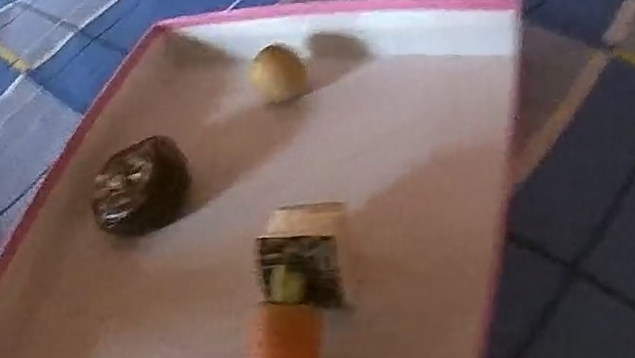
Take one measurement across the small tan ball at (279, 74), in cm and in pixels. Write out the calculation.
Real size ≈ 2.8 cm
Edges: (265, 46), (293, 101)
Apparent size = sqrt((293 - 265)^2 + (101 - 46)^2) = 62 px
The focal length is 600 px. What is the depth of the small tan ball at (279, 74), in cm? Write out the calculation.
Distance = focal length * real size / apparent size = 600 * 2.8 / 62 = 27.1 cm
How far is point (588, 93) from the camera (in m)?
0.23
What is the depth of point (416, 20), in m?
0.25
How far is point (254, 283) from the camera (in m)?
0.21
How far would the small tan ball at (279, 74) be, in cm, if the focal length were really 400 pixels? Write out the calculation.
Distance = focal length * real size / apparent size = 400 * 2.8 / 62 = 18.1 cm
